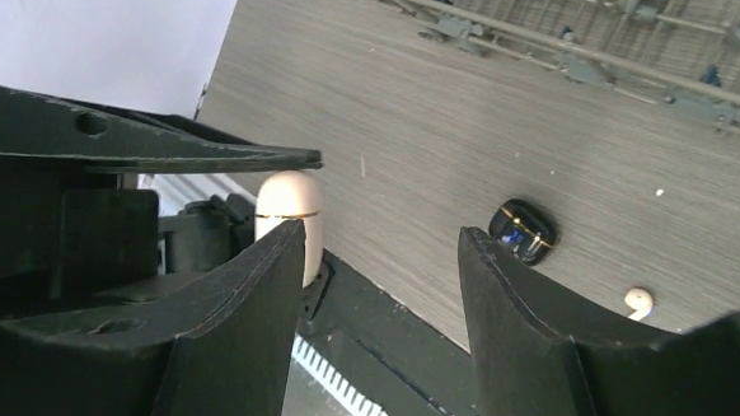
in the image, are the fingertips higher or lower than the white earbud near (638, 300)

Higher.

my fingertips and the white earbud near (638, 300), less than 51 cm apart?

Yes.

